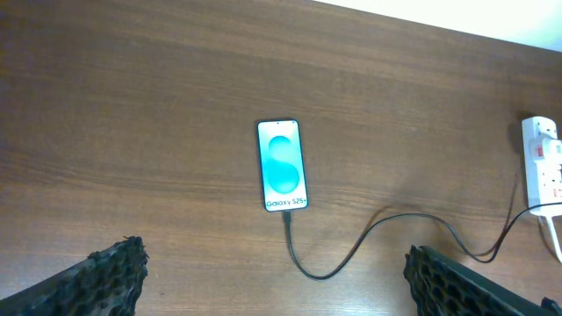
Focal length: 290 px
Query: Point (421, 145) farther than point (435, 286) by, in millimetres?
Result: 488mm
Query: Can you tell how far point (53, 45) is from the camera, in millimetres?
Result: 476mm
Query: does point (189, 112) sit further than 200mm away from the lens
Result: yes
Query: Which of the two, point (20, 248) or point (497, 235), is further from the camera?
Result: point (497, 235)
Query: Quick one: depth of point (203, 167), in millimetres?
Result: 483mm
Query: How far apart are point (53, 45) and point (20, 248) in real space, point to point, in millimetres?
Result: 330mm
